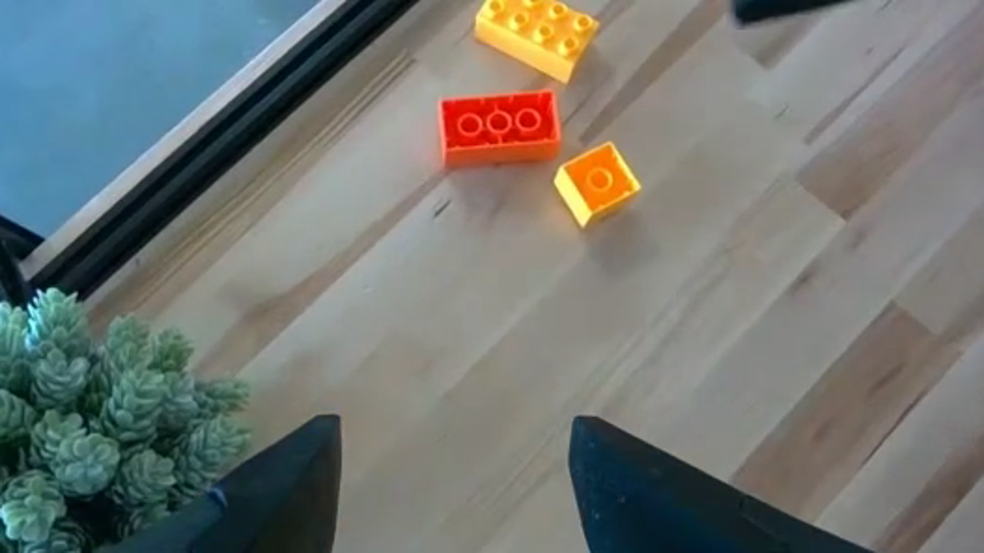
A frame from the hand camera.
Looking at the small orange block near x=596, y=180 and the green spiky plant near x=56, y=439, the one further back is the small orange block.
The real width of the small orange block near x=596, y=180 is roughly 3.8 cm.
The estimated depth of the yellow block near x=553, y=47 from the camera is 34.5 cm.
